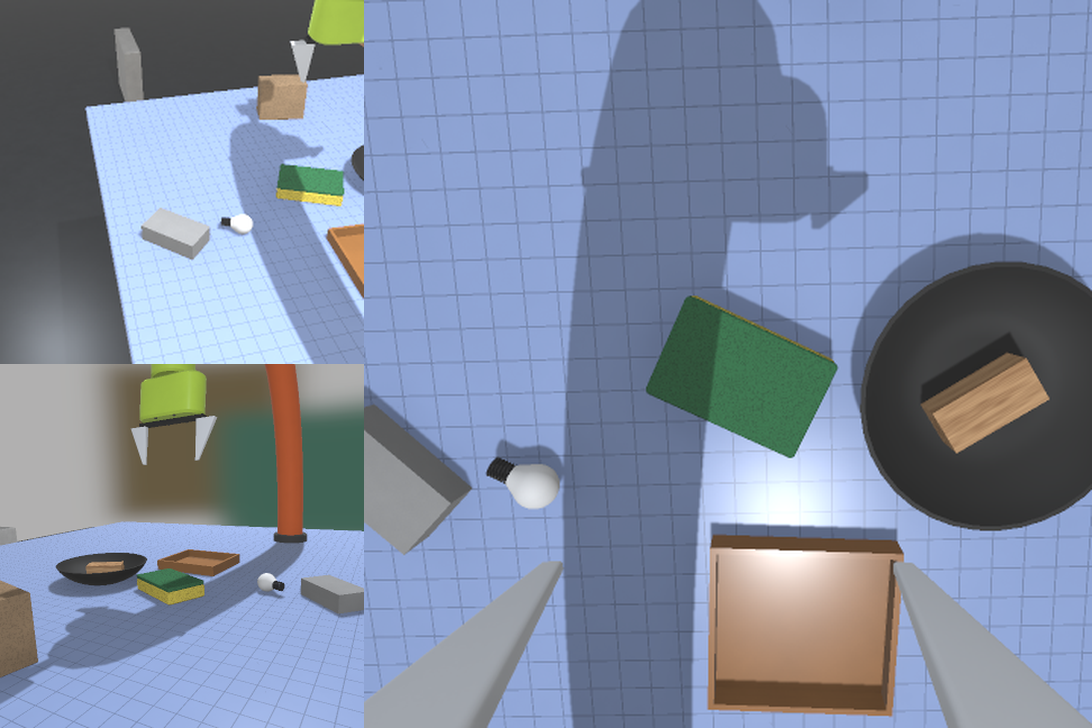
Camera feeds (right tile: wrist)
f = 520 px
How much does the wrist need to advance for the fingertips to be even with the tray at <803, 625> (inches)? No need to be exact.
7 inches
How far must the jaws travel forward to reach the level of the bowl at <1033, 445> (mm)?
187 millimetres
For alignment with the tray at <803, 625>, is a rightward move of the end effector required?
yep
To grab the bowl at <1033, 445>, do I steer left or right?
right
